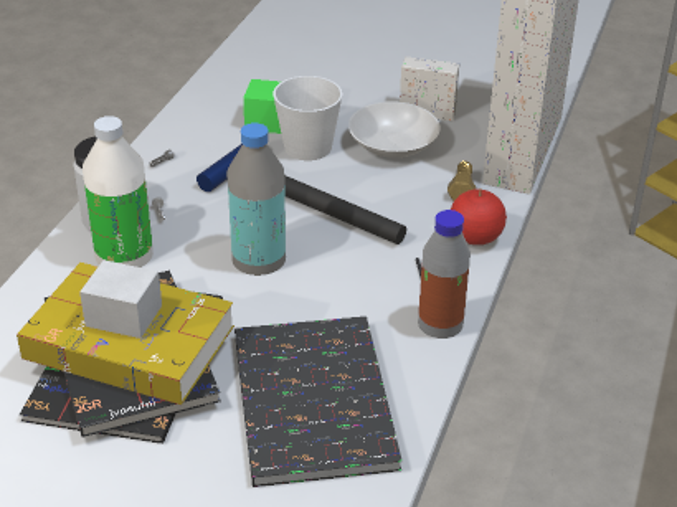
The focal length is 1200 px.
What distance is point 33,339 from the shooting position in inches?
48.68

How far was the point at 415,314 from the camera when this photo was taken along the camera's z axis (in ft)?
4.46

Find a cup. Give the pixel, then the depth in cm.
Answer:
[307,127], 155.3 cm

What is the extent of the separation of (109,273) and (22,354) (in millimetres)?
126

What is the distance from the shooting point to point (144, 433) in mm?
1200

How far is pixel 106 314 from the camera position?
1230mm

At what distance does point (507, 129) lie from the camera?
4.907ft

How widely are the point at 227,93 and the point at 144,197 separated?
394 millimetres

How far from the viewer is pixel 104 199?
4.416 ft

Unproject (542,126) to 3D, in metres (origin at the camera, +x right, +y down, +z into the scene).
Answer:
(0.256, -0.160, 1.505)

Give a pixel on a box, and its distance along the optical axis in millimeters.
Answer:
(430, 86), 1650 millimeters

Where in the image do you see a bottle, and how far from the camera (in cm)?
[445, 278], 127.4 cm

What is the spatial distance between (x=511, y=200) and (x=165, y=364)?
21.19 inches

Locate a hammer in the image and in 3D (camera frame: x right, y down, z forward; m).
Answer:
[314,202], at (-0.030, -0.064, 1.494)

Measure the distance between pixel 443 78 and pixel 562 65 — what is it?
0.17 metres

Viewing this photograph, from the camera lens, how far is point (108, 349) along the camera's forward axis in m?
1.23

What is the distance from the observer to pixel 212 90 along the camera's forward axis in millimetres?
1733

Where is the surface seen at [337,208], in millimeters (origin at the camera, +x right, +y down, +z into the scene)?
(-1, -55, 1478)
